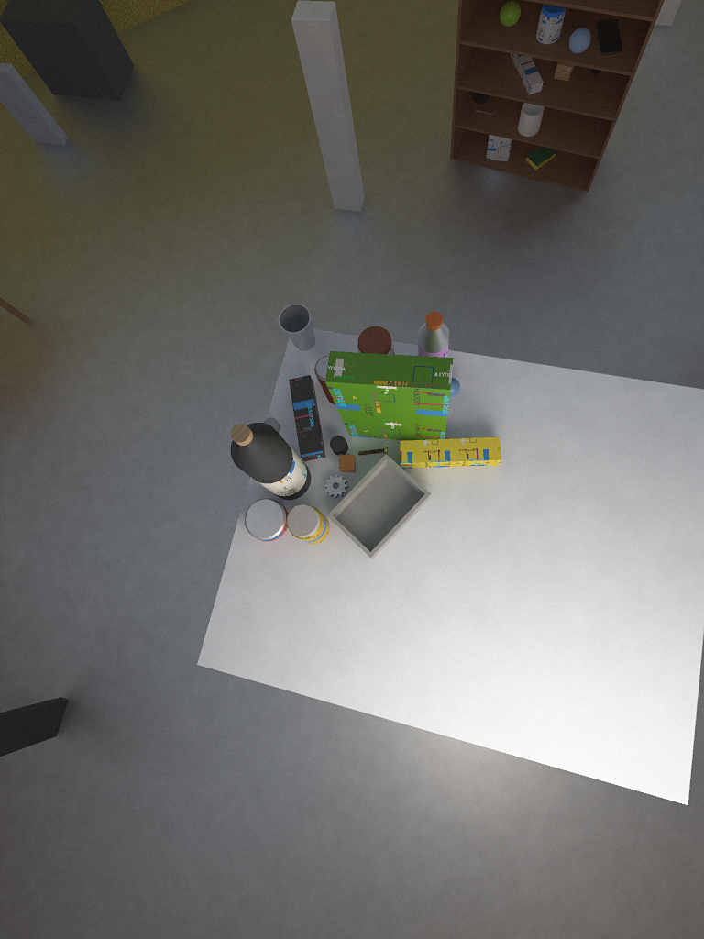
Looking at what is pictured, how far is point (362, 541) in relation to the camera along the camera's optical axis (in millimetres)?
1051

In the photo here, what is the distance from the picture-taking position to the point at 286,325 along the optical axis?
112.4 cm

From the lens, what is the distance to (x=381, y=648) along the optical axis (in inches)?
39.37

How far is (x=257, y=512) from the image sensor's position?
1.06 meters

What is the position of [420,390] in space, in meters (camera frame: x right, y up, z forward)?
(0.106, 0.123, 0.823)

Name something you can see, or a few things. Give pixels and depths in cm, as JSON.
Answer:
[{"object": "bottle", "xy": [269, 460], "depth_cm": 86.1}, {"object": "gear", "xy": [336, 481], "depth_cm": 107.6}]

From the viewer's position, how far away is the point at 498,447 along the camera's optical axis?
102.6cm

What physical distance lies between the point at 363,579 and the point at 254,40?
9.585 ft

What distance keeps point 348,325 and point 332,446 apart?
1262 millimetres

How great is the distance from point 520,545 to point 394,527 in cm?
24.1

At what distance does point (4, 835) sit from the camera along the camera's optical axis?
75.00 inches

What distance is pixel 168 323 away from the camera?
2336 mm

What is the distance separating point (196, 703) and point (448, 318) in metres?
1.76

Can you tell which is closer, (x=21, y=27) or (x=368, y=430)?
(x=368, y=430)

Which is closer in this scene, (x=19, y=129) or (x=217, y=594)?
(x=217, y=594)

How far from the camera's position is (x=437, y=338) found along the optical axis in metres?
0.98

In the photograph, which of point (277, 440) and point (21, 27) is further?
point (21, 27)

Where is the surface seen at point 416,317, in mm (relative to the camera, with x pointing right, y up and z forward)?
(265, 622, 2183)
